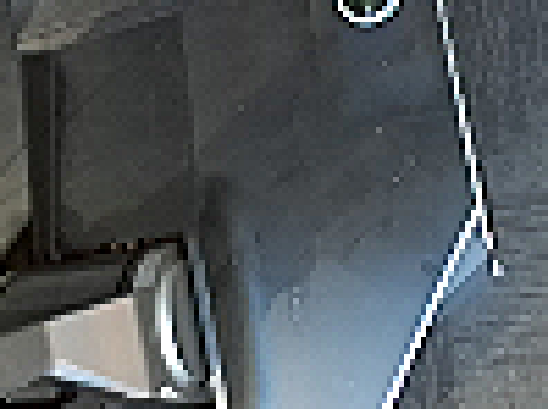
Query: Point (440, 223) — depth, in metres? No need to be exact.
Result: ~0.39 metres
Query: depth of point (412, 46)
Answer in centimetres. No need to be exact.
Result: ~41 centimetres
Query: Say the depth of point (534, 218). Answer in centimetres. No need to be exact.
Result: ~64 centimetres
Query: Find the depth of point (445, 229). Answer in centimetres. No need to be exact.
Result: ~39 centimetres
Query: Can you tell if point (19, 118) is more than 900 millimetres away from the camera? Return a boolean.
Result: false
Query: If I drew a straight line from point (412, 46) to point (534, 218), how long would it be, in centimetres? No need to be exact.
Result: ~35 centimetres
